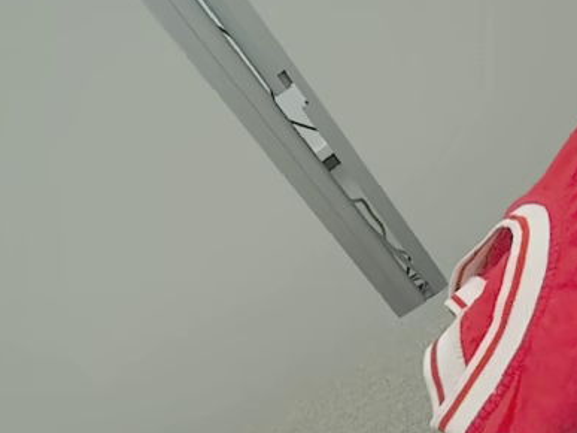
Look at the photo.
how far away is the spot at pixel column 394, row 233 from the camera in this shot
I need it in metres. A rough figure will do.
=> 0.79 metres.
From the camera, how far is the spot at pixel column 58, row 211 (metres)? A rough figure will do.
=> 0.81 metres.
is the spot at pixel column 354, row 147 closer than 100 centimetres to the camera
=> Yes.
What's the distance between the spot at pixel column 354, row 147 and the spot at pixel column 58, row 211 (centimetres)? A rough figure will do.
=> 29 centimetres.
